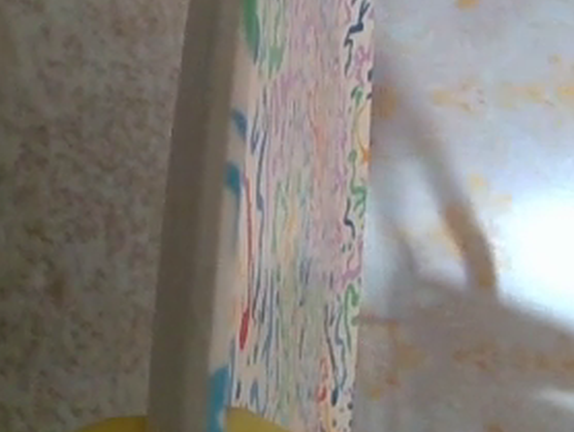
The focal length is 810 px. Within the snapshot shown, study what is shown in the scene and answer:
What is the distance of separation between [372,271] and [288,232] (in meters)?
0.289

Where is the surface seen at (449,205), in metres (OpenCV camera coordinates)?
(0.078, -0.006, 0.413)

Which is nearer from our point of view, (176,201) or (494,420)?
(176,201)

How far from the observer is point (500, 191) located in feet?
1.325

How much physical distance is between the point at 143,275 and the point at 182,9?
9.8 cm

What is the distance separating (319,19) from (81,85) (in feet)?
0.276

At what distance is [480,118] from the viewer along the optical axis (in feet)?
1.282

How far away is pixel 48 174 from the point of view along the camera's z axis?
20.8 cm

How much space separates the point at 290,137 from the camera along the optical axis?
14.6 cm

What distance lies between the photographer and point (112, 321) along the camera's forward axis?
0.242 m

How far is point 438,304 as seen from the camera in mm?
438

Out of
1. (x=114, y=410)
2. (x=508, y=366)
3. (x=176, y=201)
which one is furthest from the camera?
(x=508, y=366)

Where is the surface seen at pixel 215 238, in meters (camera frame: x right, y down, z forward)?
(-0.006, 0.002, 0.071)

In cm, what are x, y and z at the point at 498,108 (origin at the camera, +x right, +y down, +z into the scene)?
(9.6, -5.0, 38.7)

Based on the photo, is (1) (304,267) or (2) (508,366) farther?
(2) (508,366)

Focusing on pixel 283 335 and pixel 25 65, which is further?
pixel 25 65

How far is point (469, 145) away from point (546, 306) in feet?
0.299

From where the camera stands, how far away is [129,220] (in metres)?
0.252

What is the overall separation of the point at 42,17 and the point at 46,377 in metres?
0.094

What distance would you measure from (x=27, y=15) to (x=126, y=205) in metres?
0.073

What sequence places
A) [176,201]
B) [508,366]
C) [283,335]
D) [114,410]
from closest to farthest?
[176,201] → [283,335] → [114,410] → [508,366]

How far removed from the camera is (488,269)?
1.386 ft

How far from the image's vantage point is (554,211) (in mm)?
401
